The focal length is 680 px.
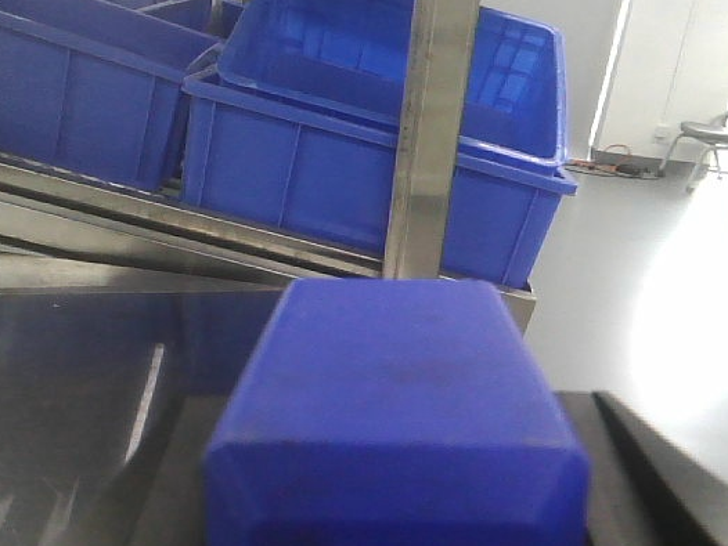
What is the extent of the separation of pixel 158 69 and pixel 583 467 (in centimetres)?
84.7

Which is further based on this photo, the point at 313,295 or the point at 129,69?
the point at 129,69

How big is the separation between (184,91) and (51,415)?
1.550 ft

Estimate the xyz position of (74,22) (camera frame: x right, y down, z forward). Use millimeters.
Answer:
(-438, -380, 1051)

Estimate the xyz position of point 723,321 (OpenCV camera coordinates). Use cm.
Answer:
(137.3, 18.5, 260.5)

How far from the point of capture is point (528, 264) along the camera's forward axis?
0.86 meters

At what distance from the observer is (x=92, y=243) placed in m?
0.80

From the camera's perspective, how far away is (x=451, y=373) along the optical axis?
86 millimetres

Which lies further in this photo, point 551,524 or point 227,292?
point 227,292

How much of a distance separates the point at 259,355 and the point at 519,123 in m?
1.06

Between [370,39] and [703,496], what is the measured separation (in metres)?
1.06

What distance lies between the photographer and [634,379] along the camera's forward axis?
2.12 meters

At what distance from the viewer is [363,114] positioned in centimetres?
80.2

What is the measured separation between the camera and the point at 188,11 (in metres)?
1.30

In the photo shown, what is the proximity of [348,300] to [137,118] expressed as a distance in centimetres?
82.8

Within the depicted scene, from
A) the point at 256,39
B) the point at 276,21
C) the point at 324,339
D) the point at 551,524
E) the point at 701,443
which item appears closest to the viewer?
the point at 551,524

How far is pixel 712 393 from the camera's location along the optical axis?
208.8 cm

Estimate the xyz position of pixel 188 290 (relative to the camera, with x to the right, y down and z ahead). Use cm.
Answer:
(-18.9, 1.9, 75.0)

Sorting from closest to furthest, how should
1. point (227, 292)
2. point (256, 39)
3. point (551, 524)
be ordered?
point (551, 524) → point (227, 292) → point (256, 39)

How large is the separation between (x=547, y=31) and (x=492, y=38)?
8.2 centimetres

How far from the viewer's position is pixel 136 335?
0.65 metres

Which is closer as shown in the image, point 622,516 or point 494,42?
point 622,516

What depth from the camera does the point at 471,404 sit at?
79mm
